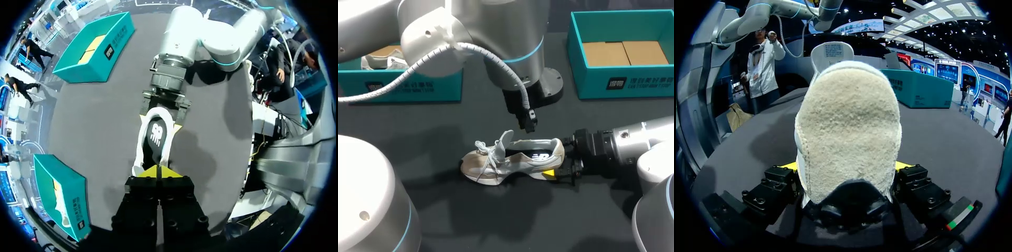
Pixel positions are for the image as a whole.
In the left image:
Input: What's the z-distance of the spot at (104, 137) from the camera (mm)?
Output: Roughly 358 mm.
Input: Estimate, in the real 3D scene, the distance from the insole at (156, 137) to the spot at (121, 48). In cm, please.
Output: Close to 44.6 cm.
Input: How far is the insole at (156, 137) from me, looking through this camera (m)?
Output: 0.306 m, roughly.
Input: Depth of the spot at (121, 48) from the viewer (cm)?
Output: It's 40.4 cm away.
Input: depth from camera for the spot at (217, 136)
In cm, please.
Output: It's 33.8 cm away.
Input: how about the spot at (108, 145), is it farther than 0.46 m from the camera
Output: nope
